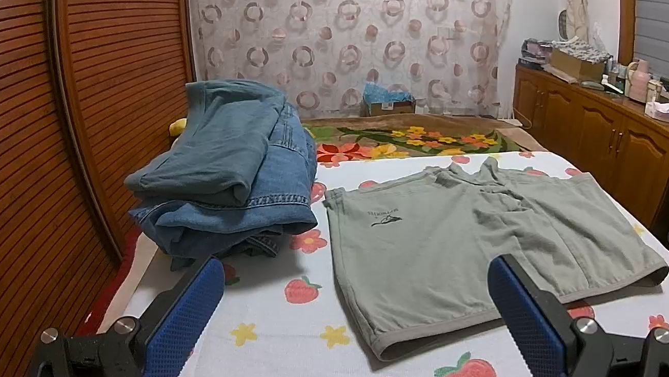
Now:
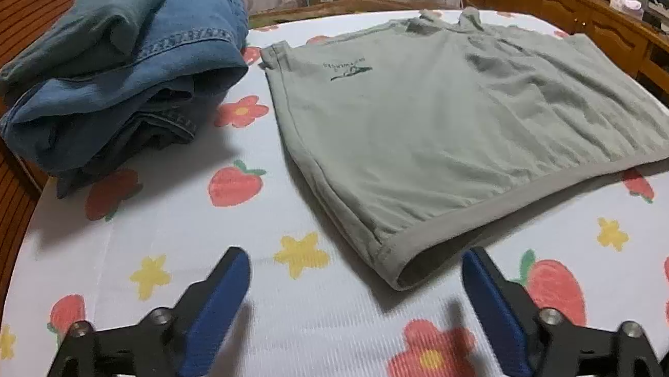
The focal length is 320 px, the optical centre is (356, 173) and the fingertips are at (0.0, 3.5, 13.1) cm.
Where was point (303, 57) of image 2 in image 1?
[355, 204]
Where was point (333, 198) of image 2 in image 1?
[356, 309]
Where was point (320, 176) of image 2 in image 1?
[351, 296]
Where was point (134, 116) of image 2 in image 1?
[243, 240]
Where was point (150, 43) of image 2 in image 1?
[257, 196]
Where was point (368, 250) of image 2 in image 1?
[369, 339]
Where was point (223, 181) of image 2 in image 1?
[294, 287]
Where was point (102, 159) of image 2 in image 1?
[212, 256]
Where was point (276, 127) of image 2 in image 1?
[330, 257]
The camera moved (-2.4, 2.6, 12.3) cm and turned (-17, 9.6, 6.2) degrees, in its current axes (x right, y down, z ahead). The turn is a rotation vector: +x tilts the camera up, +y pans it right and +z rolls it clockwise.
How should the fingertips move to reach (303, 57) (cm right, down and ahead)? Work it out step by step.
Same point in image 1: (355, 204)
Lens distortion: too large to triangulate
Depth by eye ≈ 27.2 cm
Right of the camera ≈ -4.7 cm
Down from the camera ≈ -10.3 cm
From the fingertips = (right, down, depth) - fingertips = (-4.7, -10.3, 27.2) - (0.0, 3.5, 13.1) = (-4.7, -13.8, 14.1) cm
Between the fingers? no
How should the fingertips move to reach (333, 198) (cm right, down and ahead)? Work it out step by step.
Same point in image 1: (356, 309)
Lens distortion: too large to triangulate
Depth by eye ≈ 14.8 cm
Right of the camera = (x - centre x) * depth / focal length = (333 - 356) * 14.8 / 320 = -1.1 cm
Down from the camera = (y - centre y) * depth / focal length = (198 - 173) * 14.8 / 320 = 1.2 cm
From the fingertips = (right, down, depth) - fingertips = (-1.1, 1.2, 14.8) - (0.0, 3.5, 13.1) = (-1.1, -2.3, 1.7) cm
Between the fingers? no
